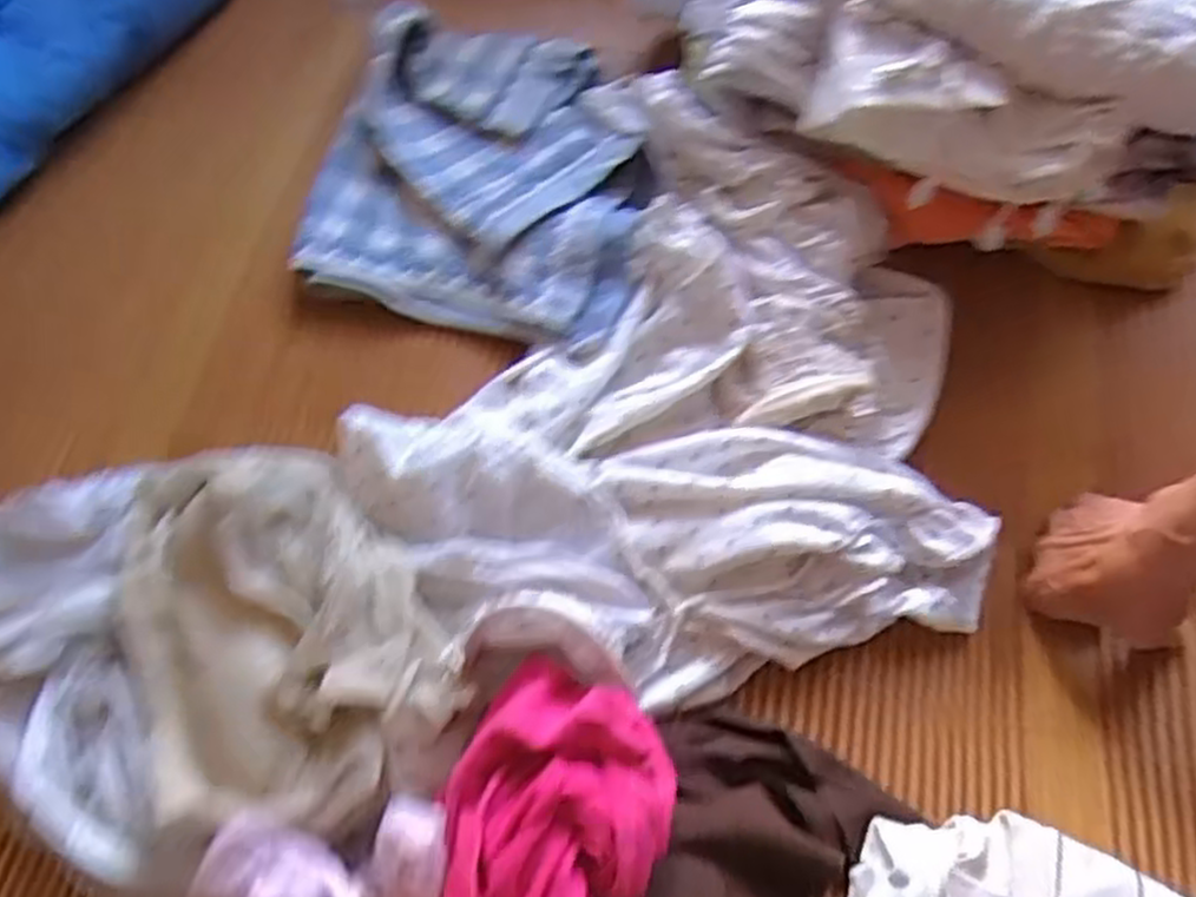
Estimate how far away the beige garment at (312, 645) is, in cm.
49.5
